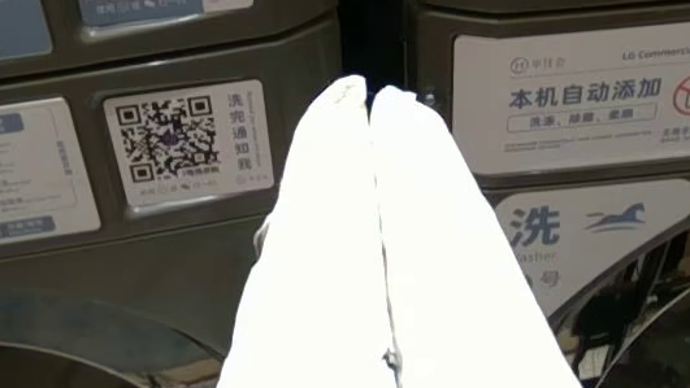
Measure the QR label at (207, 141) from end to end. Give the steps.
True size ≈ 9.9 cm
Opposite edges: (117, 155), (266, 133)
Size in the image = √((266 - 117)² + (155 - 133)²) = 151 px
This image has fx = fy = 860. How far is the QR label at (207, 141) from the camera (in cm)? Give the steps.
Depth = focal length · true size / size in the image = 860 · 9.9 / 151 = 56.4 cm
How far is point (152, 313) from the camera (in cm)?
64.6
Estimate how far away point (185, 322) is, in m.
0.657
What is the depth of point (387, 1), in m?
0.581
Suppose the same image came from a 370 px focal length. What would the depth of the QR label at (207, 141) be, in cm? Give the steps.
Depth = focal length · true size / size in the image = 370 · 9.9 / 151 = 24.3 cm
